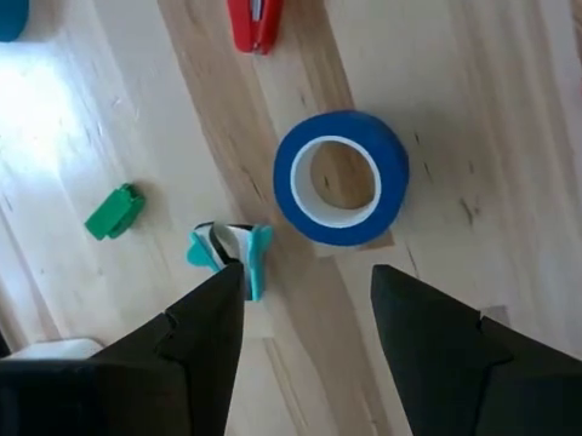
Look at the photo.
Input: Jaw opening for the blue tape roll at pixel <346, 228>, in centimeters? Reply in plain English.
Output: About 6.2cm.
